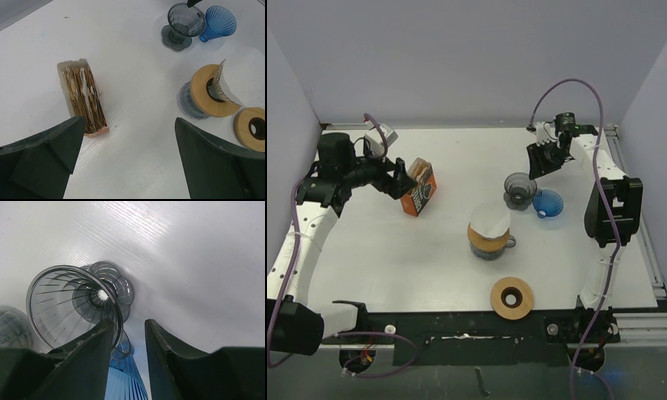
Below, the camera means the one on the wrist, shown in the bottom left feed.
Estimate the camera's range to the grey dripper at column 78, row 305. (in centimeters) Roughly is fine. Approx. 21 centimeters
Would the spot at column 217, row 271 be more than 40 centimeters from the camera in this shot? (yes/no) No
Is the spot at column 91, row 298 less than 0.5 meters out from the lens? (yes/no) Yes
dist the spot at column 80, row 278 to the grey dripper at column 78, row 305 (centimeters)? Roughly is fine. Approx. 4 centimeters
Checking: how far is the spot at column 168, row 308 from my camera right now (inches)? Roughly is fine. Approx. 9 inches
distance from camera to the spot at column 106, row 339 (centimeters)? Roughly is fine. Approx. 11 centimeters
